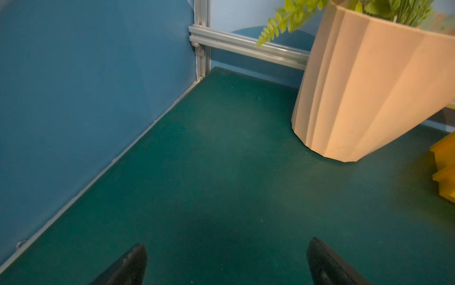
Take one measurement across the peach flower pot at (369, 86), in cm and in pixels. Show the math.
Physical size ≈ 18.7 cm
Opposite edges: (358, 160), (397, 23)
Apparent size = √((397 - 358)² + (160 - 23)²) = 142 px
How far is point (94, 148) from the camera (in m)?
0.241
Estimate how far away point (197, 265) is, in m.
0.179
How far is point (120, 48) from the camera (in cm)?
24.3
